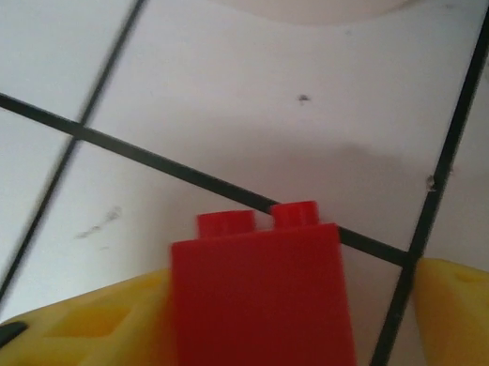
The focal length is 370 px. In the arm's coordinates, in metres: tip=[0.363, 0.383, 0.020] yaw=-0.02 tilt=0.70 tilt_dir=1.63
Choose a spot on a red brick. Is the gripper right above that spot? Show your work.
Red brick: at (264, 297)
Going straight down, the gripper lands at: (304, 282)
Gap right in the image ≈ -0.006 m
Gap up in the image ≈ 0.001 m
Image right, in the arm's axes = (cos(yaw), sin(yaw)) = (cos(-0.02), sin(-0.02)) = (1.000, -0.020)
Image up, in the arm's axes = (-sin(yaw), cos(yaw)) = (0.020, 1.000)
Move = gap right × image right + gap up × image up = -0.006 × (1.000, -0.020) + 0.001 × (0.020, 1.000) = (-0.006, 0.001) m
New position = tip + move = (0.363, 0.383) + (-0.006, 0.001) = (0.357, 0.384) m
Length of the move = √((-0.006)² + 0.001²) = 0.006 m
Lined up (within 0.02 m)? 0.006 < 0.02, so yes
